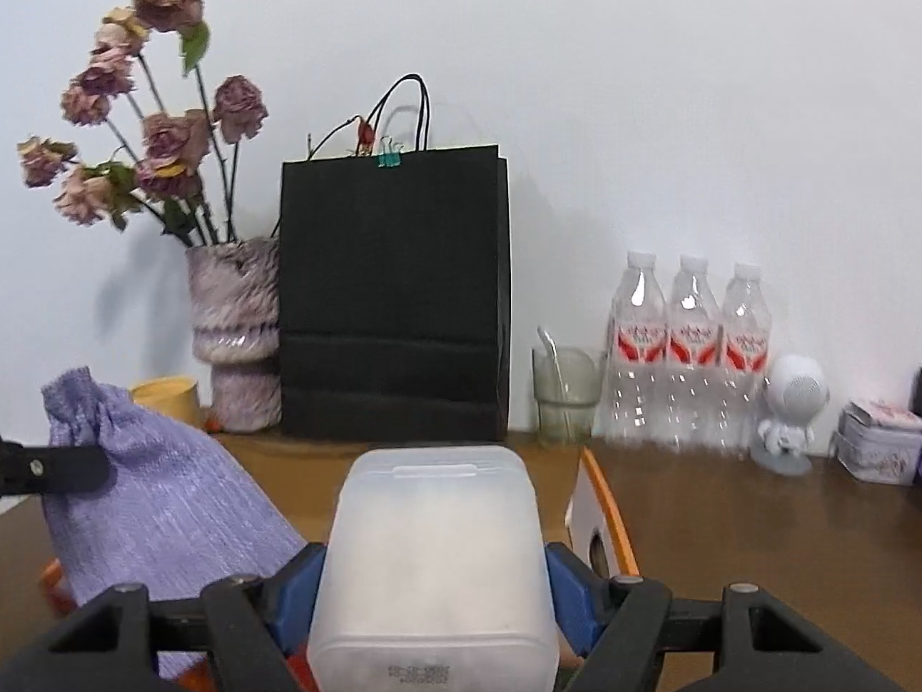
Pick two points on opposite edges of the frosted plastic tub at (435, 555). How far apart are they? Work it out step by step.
Actual size ≈ 5.0 cm
Opposite edges: (322, 573), (547, 573)
Size in pixels = 547 - 322 = 225 px
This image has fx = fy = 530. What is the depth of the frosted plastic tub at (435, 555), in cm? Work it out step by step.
Depth = focal length * actual size / size in pixels = 530 * 5.0 / 225 = 11.8 cm
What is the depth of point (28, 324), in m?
0.87
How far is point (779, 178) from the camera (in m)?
0.48
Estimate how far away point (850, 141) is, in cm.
42.9
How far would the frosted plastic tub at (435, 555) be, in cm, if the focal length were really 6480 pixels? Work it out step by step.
Depth = focal length * actual size / size in pixels = 6480 * 5.0 / 225 = 144.0 cm
